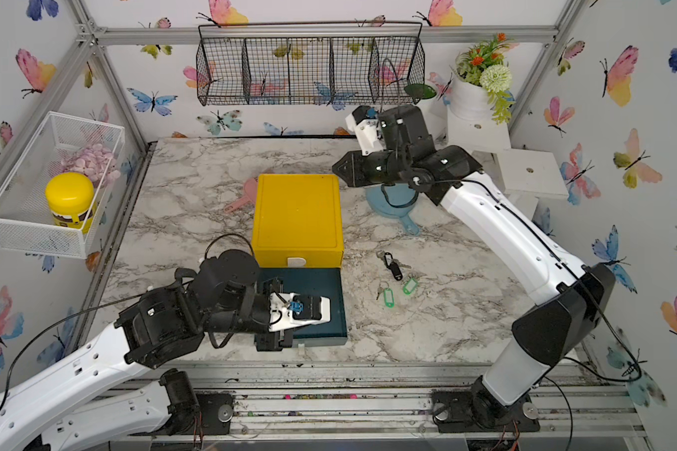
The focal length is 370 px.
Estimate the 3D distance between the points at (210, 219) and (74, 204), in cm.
44.0
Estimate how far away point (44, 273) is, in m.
0.827
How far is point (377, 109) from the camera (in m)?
0.674
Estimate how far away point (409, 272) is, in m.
0.954
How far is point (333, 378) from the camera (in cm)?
82.3
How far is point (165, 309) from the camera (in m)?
0.466
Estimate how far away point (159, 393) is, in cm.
63.6
